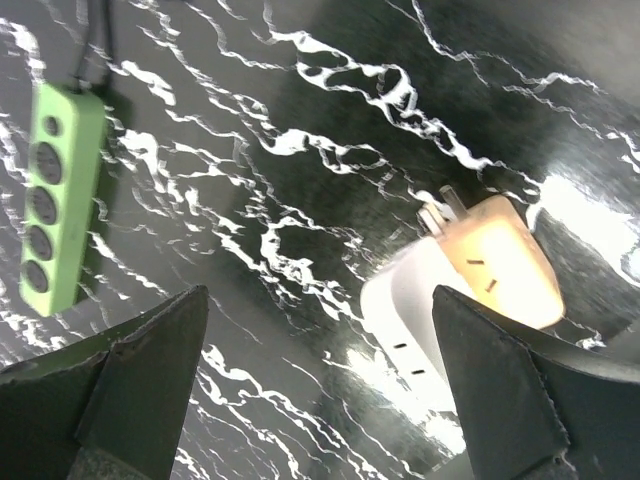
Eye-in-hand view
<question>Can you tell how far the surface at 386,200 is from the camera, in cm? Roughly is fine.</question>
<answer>The surface at 386,200 sits about 25 centimetres away.</answer>
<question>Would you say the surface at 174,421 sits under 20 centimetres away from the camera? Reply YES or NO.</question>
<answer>YES</answer>
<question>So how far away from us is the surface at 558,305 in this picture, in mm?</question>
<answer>Roughly 181 millimetres from the viewpoint.</answer>
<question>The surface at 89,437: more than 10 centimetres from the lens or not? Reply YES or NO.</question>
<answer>NO</answer>
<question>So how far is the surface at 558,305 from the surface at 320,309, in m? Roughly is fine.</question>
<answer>Somewhere around 0.17 metres.</answer>
